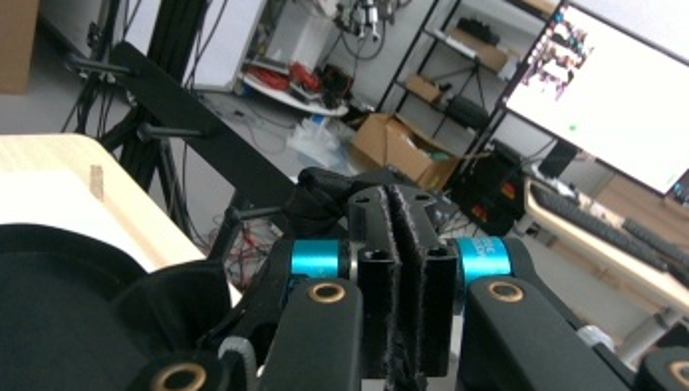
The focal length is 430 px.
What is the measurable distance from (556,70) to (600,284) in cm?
81.4

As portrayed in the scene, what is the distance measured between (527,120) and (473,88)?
1.720 metres

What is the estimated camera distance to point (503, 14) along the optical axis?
2.882 m

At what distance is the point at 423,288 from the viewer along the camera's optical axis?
0.080 meters

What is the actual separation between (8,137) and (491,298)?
0.561m

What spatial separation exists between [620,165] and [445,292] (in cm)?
159.7

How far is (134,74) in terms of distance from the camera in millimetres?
259

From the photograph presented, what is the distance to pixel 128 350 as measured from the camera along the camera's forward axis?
31.0cm

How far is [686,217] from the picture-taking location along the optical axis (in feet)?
6.450

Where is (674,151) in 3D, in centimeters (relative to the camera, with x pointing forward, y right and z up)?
(135.0, 103.3, 13.7)

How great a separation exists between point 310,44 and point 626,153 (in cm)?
215.8

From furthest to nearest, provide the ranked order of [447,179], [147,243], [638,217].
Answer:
[447,179], [638,217], [147,243]

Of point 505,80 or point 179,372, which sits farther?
point 505,80

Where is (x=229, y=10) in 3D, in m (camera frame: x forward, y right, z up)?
(2.138, -0.566, 0.907)

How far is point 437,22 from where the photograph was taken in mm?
3123

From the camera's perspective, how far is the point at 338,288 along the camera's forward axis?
2.77 inches

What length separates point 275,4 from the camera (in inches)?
109.42

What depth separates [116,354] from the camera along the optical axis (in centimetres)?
30.4

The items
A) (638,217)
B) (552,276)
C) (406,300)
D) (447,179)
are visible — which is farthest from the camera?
(447,179)

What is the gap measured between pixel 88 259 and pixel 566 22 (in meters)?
1.453

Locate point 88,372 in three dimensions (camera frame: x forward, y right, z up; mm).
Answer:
(285, -173, -119)
